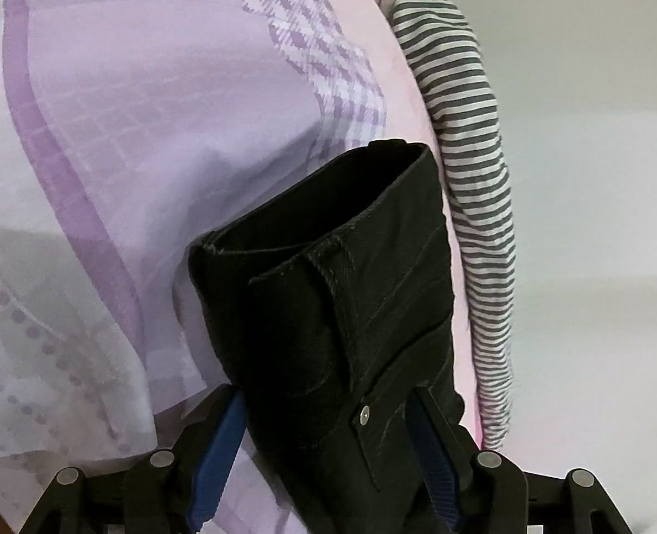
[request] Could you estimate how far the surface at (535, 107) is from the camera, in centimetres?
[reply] About 48.8 cm.
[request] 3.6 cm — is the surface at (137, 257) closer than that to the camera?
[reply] No.
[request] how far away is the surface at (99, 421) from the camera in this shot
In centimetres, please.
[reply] About 6.6 cm.
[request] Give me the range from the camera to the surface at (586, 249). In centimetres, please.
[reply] About 54.7 cm.
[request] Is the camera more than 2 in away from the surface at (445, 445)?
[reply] Yes.
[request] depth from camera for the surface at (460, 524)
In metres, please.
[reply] About 0.057 m.
